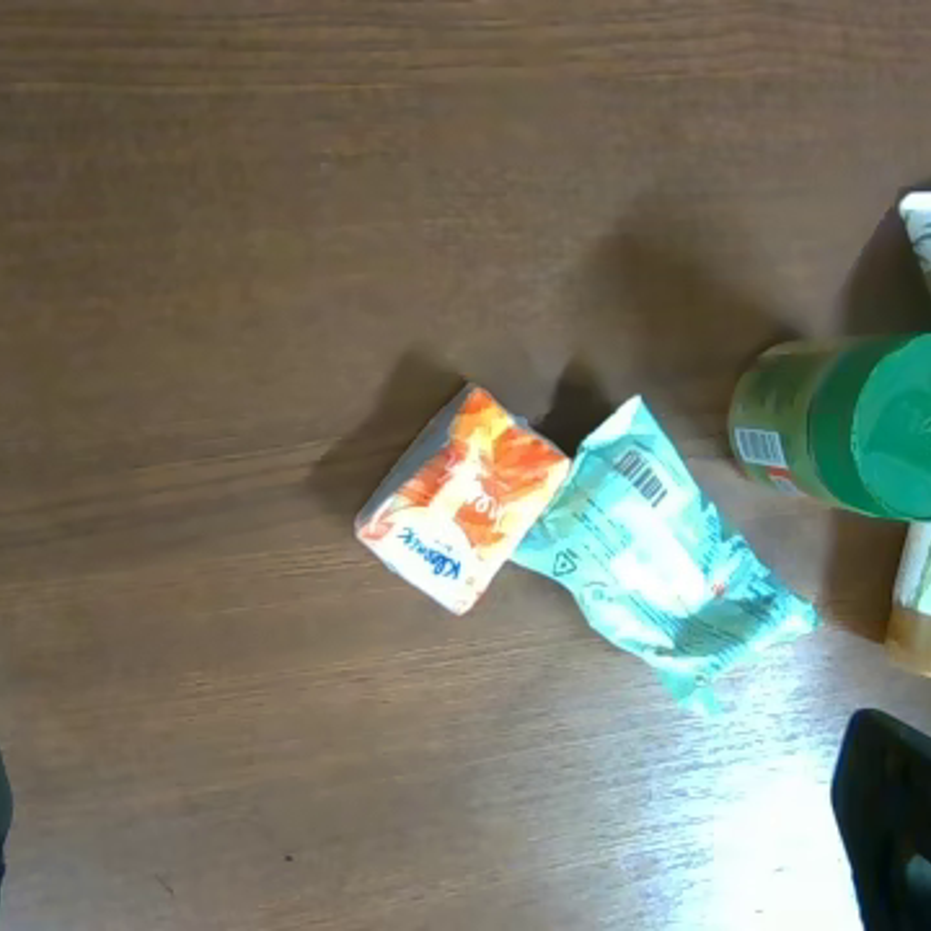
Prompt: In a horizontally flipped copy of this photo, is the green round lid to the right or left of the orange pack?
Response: Left

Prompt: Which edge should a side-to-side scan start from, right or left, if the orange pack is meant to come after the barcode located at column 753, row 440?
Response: Right

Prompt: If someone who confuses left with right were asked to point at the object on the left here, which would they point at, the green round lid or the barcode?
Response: The green round lid

